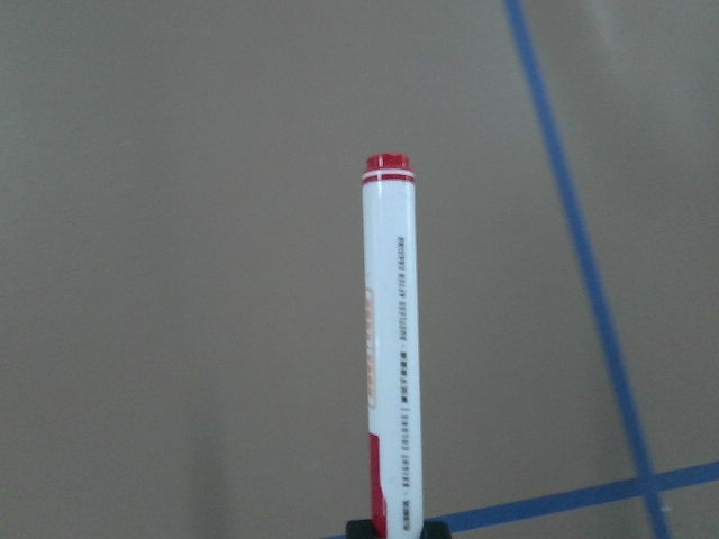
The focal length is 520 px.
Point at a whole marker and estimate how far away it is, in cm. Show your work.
Position in the image: (388, 179)
Edges: (366, 347), (418, 345)
Size in pixels = sqrt((418 - 366)**2 + (347 - 345)**2) = 52 px
Physical size ~ 1.4 cm
Depth = focal length * physical size / size in pixels = 520 * 1.4 / 52 = 14.0 cm
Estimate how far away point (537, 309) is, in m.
0.303
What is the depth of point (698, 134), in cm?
29.9
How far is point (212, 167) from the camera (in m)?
0.326
